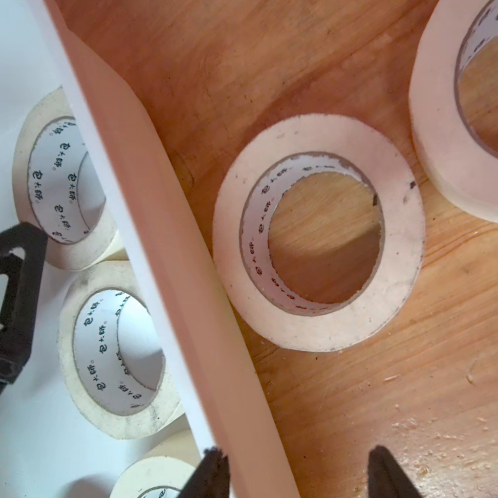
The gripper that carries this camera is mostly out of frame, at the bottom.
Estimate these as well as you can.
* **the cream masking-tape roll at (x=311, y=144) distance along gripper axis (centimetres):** 12.0
